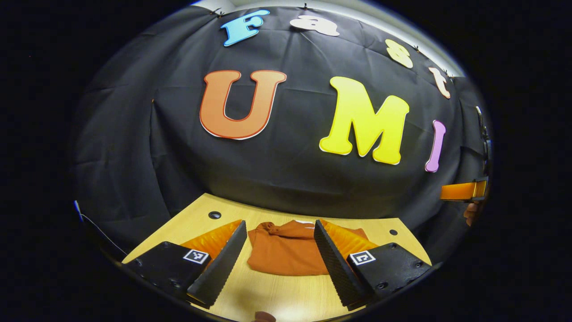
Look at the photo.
<question>Along the viewing direction, how far away is point [245, 247] in inches? Roughly is fine. Don't use digits.</question>
<answer>Sixteen inches</answer>
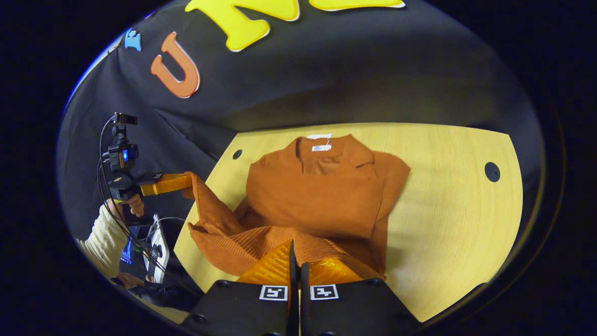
<question>Along the viewing direction, how far away is point [228, 70] in inches? Roughly is fine. Don't use digits.</question>
<answer>Twelve inches</answer>
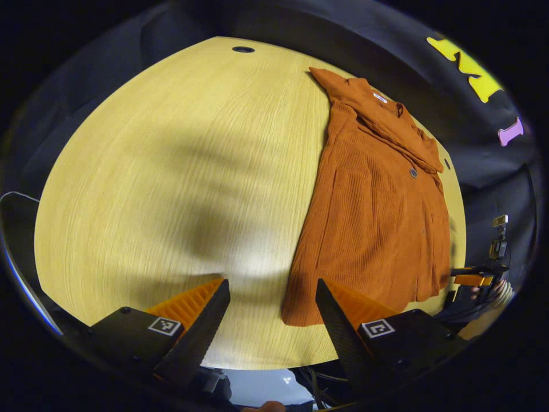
<question>Along the viewing direction, how far away is point [393, 301] in inches? Roughly is fine. Don't use digits.</question>
<answer>Seven inches</answer>
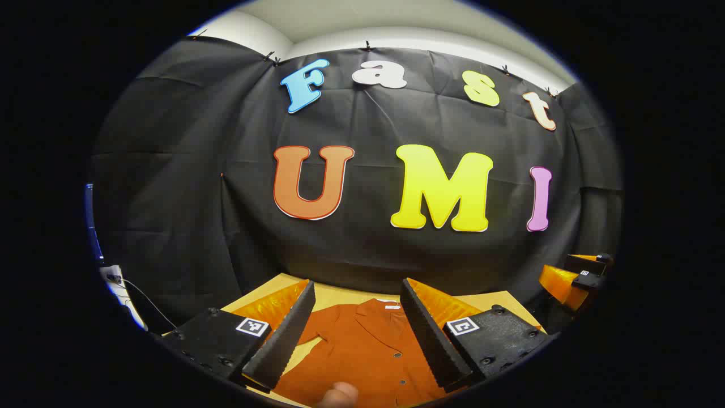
<question>Along the viewing direction, how far away is point [363, 233] in inches? Roughly is fine. Don't use digits.</question>
<answer>Twenty-three inches</answer>
